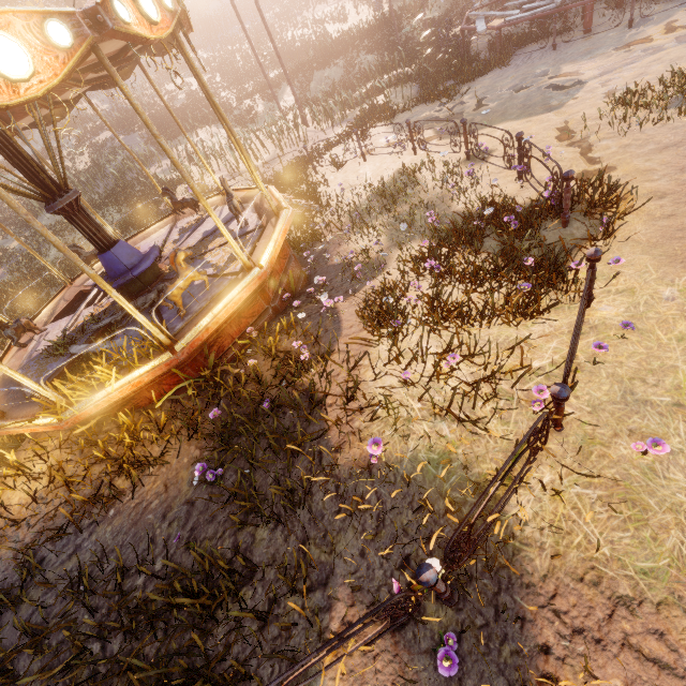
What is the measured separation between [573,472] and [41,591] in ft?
21.3

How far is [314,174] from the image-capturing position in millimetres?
12594

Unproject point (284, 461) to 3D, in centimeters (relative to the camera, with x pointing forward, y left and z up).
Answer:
(435, 74, -150)

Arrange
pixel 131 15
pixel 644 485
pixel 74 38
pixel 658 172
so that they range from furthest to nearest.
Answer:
pixel 658 172 → pixel 131 15 → pixel 74 38 → pixel 644 485

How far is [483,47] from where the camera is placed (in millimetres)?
14344

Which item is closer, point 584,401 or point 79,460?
point 584,401

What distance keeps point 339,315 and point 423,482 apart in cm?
362

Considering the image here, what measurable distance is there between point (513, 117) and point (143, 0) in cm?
904

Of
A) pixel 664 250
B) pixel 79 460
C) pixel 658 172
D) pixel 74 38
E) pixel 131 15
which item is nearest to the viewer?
pixel 74 38

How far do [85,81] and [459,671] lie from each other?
1114cm

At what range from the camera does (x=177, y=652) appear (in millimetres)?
3248

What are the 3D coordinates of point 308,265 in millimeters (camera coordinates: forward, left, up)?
(9195, 934, 2083)

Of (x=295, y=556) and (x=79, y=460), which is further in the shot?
(x=79, y=460)

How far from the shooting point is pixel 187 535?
4363 mm

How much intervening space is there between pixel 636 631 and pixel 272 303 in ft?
21.5

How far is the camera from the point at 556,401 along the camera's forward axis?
10.5 feet

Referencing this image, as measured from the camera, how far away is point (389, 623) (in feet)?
9.77

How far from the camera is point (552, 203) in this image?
5.97m

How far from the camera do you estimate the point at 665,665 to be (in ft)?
8.75

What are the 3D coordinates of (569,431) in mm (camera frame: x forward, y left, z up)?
(3576, -2364, -922)

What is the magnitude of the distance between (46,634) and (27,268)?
52.9ft

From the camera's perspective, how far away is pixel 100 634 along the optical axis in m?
3.86

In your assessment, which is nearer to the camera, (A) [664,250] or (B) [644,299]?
(B) [644,299]
